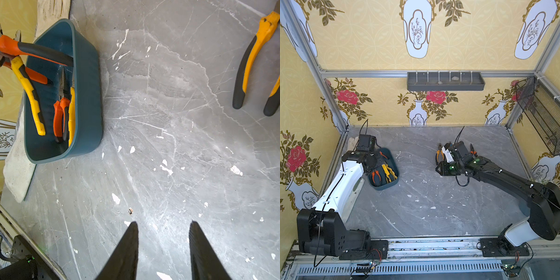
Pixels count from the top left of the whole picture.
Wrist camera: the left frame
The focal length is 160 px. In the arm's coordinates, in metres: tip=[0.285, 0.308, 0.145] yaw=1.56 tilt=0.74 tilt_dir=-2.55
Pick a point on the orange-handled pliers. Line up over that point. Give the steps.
Orange-handled pliers: at (11, 46)
Spot straight below the gripper: (206, 193)
Gap right in the picture ≈ -0.238 m
Gap up in the picture ≈ 0.189 m
Picture right, in the arm's axes = (cos(yaw), sin(yaw)) = (cos(1.56), sin(1.56)) = (0.011, 1.000)
Picture up, in the arm's axes = (-sin(yaw), cos(yaw)) = (-1.000, 0.011)
Move = gap right × picture right + gap up × picture up = -0.238 × (0.011, 1.000) + 0.189 × (-1.000, 0.011) = (-0.192, -0.236) m
Goal = tip + move = (0.285, 0.308) + (-0.192, -0.236) = (0.093, 0.072) m
Distance to move = √((-0.192)² + (-0.236)²) = 0.304 m
Lined up to begin with (within 0.02 m)? 0.304 ≥ 0.02, so no
